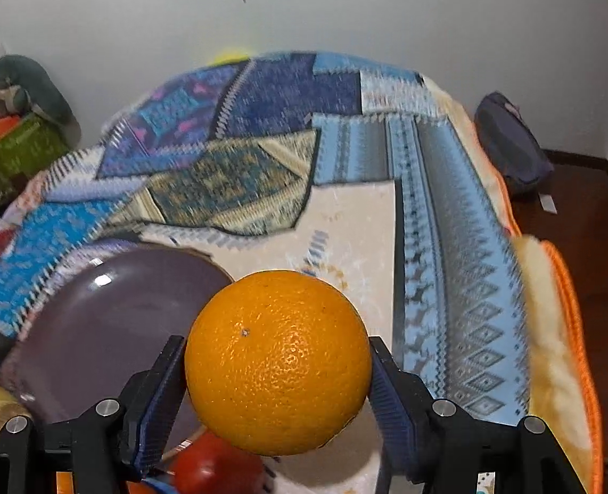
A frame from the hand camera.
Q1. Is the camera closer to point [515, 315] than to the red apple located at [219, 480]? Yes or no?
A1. No

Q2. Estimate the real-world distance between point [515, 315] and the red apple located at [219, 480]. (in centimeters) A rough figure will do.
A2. 19 centimeters

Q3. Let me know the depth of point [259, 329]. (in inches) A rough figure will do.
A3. 4 inches

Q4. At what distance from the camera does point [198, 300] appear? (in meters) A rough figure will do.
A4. 0.24 meters

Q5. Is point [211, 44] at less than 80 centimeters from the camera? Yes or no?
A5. No

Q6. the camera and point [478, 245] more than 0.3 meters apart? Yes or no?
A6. No

